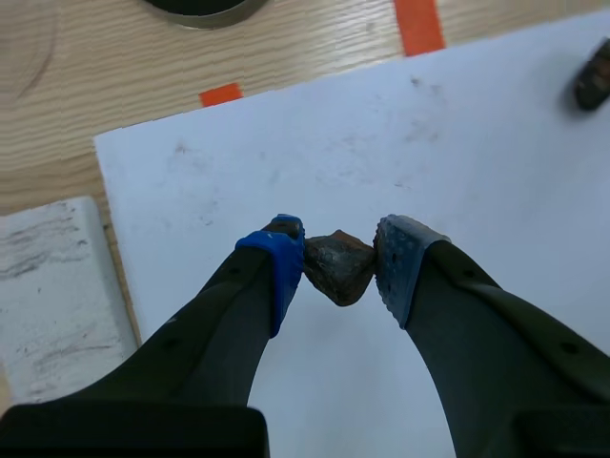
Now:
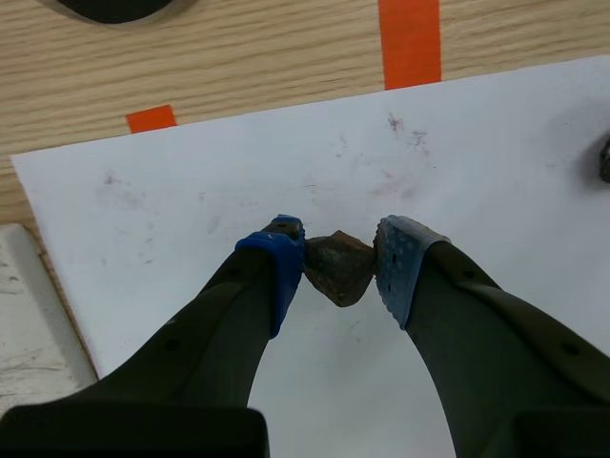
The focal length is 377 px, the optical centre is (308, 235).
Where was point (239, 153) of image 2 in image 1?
[293, 115]
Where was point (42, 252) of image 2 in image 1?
[107, 224]
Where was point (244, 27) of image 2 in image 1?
[296, 22]
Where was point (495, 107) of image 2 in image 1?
[488, 63]
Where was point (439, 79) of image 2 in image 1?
[445, 47]
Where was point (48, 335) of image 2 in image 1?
[104, 304]
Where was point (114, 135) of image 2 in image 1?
[189, 110]
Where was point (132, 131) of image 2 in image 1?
[203, 105]
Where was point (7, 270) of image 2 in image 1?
[77, 234]
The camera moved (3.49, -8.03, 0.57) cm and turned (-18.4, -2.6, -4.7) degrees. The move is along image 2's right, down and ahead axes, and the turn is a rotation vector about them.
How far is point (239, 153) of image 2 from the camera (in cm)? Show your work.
Same point in image 1: (293, 115)
Lens distortion: small
With the camera's turn undone = (293, 115) rotated by (18.4, 2.6, 4.7) degrees = (326, -40)
Parallax in y = -40 - 153 = -193 px
Pixels from centre = -40 - 235 = -275 px
Depth = (focal length · move down - pixels from centre · move ahead) / parallax = (377 · (-8.03) - (-275) · 0.57) / (-193) = (-3027.31 - (-156.75)) / (-193) = -2870.56 / (-193) = 14.9 cm
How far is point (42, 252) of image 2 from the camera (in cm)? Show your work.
Same point in image 1: (107, 224)
Lens distortion: small
With the camera's turn undone = (107, 224) rotated by (18.4, 2.6, 4.7) degrees = (122, 82)
Parallax in y = 82 - 252 = -170 px
Pixels from centre = 82 - 235 = -153 px
Depth = (focal length · move down - pixels from centre · move ahead) / parallax = (377 · (-8.03) - (-153) · 0.57) / (-170) = (-3027.31 - (-87.21)) / (-170) = -2940.1 / (-170) = 17.3 cm
